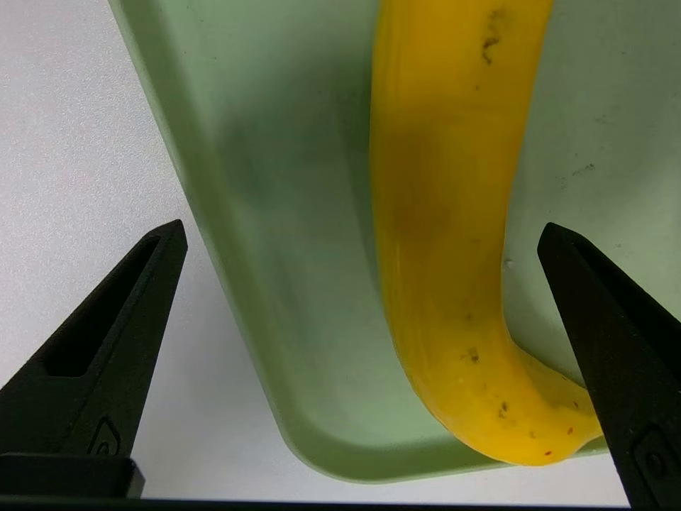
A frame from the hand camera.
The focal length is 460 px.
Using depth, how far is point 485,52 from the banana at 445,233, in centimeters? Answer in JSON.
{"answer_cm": 3.9}
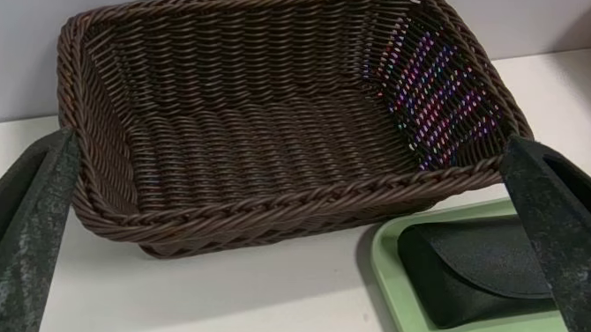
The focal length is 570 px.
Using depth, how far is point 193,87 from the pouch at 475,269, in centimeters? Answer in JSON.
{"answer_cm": 25.6}
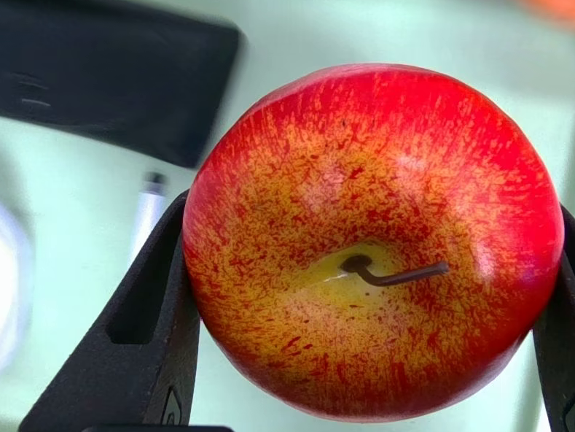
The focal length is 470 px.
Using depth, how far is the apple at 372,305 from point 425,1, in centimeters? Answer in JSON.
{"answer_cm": 20.5}
